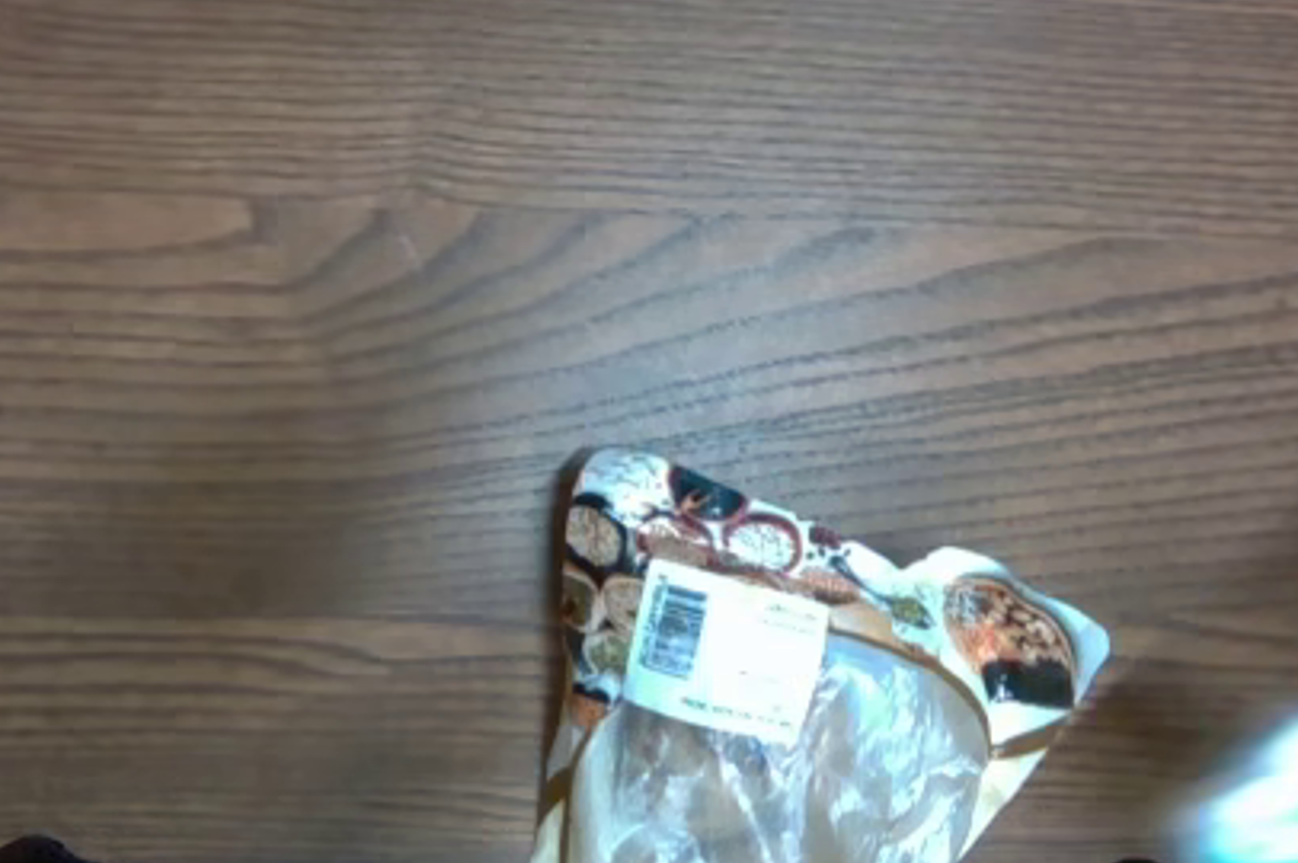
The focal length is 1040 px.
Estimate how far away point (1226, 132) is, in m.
0.329
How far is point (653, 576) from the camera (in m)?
0.273
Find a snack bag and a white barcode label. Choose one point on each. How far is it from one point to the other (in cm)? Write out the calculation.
Snack bag: at (823, 698), depth: about 27.2 cm
White barcode label: at (730, 634), depth: about 27.1 cm
Offset in the image plane: about 3.0 cm
Depth offset = 27.2 - 27.1 = 0.1 cm
Total distance = sqrt(offset in the image plane^2 + depth offset^2) = sqrt(3.0^2 + 0.1^2) = 3.0 cm
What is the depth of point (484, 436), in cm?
30.9
